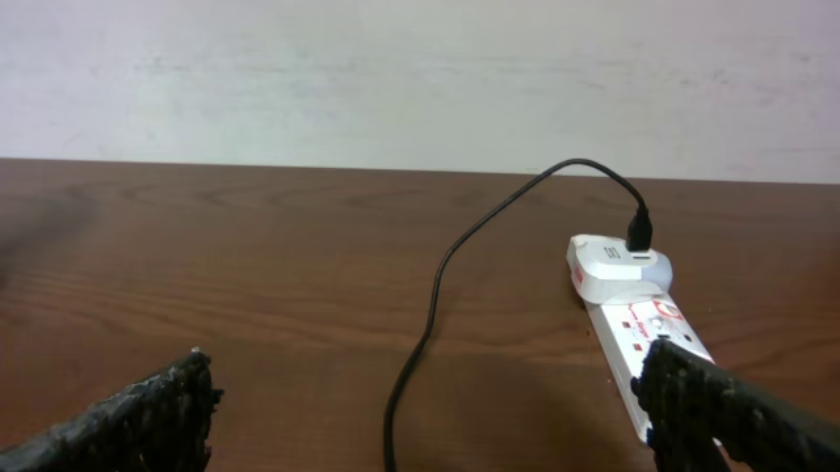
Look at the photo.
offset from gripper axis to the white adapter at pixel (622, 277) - Right: 0.152 m, then down: 0.089 m.
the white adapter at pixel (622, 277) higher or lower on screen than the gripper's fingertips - Higher.
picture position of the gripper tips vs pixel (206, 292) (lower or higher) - Lower.
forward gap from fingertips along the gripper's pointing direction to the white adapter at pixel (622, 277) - 0.203 m.
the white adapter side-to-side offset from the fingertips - Right: 0.152 m.
